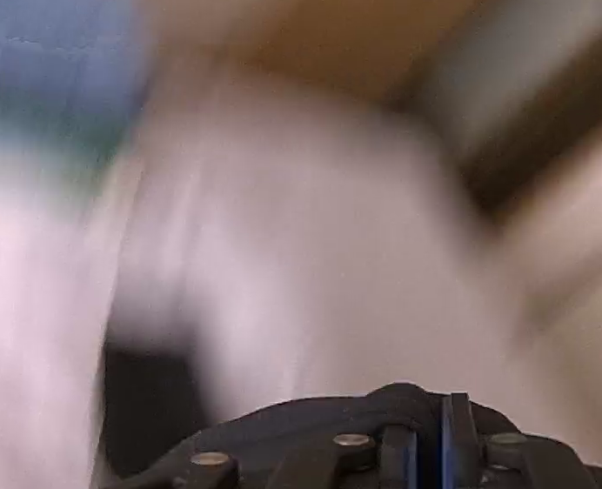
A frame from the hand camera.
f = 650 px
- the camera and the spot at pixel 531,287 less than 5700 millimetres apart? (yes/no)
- Yes
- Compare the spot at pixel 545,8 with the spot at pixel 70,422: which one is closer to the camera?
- The spot at pixel 70,422
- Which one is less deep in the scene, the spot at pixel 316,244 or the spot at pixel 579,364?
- The spot at pixel 316,244
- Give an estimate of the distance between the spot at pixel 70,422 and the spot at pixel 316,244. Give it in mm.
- 577 millimetres
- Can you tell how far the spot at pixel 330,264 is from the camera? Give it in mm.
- 1094 millimetres
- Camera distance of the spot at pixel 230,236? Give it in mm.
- 996 millimetres
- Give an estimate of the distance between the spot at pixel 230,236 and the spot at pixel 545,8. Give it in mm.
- 2002 millimetres
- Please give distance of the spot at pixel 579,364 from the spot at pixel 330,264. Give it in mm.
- 1757 millimetres
